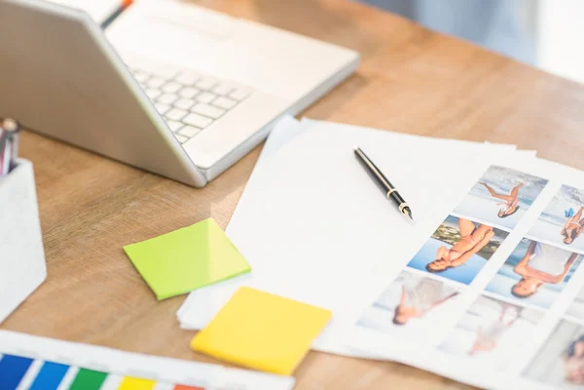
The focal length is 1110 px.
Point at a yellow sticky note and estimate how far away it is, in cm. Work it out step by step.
Pixel: (262, 331)
Edges: (193, 338), (325, 325)
Apparent size = √((325 - 193)² + (338 - 325)²) = 133 px
Actual size ≈ 8.5 cm
Distance = focal length × actual size / apparent size = 1110 × 8.5 / 133 = 70.9 cm
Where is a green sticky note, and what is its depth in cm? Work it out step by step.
Pixel: (187, 259)
Edges: (134, 265), (240, 253)
Apparent size = √((240 - 134)² + (265 - 253)²) = 107 px
Actual size ≈ 7.3 cm
Distance = focal length × actual size / apparent size = 1110 × 7.3 / 107 = 75.7 cm
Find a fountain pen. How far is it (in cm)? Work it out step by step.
Pixel: (383, 183)
Edges: (355, 148), (413, 219)
Apparent size = √((413 - 355)² + (219 - 148)²) = 92 px
Actual size ≈ 6.8 cm
Distance = focal length × actual size / apparent size = 1110 × 6.8 / 92 = 82.0 cm
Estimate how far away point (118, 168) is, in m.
0.862
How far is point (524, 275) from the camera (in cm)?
74.5
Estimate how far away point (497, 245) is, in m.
0.771
